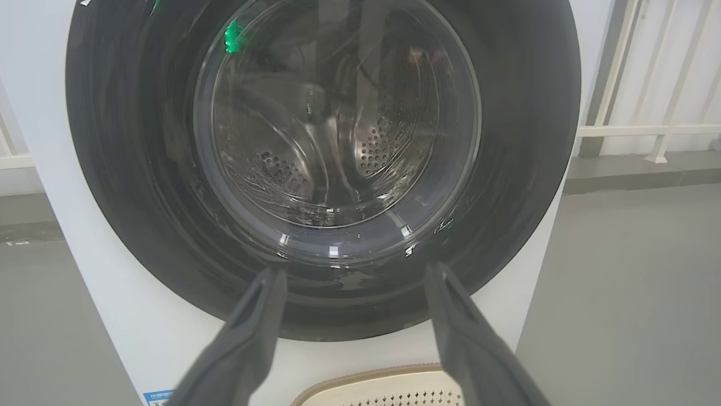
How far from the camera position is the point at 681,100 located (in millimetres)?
1305

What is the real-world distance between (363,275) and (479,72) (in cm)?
24.8

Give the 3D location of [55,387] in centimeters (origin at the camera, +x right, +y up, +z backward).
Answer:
(-51.9, -31.3, -59.5)

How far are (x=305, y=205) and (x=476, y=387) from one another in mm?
382

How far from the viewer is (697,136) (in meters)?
1.421

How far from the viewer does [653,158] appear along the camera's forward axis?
1.390 metres

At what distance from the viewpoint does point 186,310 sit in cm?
41.3

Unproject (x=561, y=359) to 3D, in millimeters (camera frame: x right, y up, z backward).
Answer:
(363, -285, -644)

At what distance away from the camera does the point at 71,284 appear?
0.843 m

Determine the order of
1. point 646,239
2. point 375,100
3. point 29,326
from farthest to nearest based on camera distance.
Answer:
point 646,239 > point 29,326 > point 375,100

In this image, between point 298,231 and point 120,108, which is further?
point 298,231

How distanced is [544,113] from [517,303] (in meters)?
0.300

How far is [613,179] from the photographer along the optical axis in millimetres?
1301

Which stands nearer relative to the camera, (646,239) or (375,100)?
(375,100)

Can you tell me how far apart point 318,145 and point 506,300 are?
347 mm

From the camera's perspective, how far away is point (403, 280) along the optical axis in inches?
16.71

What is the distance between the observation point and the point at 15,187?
110.1 centimetres

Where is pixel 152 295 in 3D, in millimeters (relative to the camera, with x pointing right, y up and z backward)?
(-229, -101, -396)

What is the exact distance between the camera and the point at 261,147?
398 mm

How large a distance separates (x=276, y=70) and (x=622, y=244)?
1030 millimetres

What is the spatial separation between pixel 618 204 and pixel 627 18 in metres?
0.643

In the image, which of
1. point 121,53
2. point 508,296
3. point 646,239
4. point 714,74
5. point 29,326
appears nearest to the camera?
point 121,53

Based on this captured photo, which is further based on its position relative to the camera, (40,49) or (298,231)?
(298,231)
